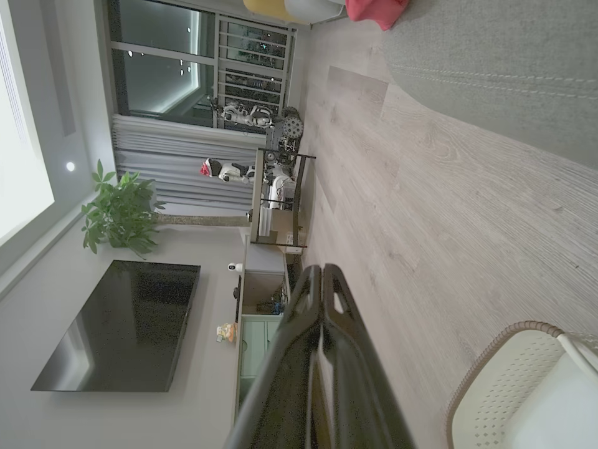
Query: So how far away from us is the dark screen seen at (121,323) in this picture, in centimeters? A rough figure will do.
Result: Depth: 244 centimeters.
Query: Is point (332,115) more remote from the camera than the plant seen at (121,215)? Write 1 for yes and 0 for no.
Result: 0
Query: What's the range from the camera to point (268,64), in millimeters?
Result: Somewhere near 3764 millimeters.
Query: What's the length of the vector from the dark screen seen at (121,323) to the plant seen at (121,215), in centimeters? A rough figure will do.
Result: approx 154 centimeters
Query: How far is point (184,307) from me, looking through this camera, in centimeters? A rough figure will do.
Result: Depth: 259 centimeters.
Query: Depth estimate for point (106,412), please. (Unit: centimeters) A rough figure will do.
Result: I'd say 193 centimeters.
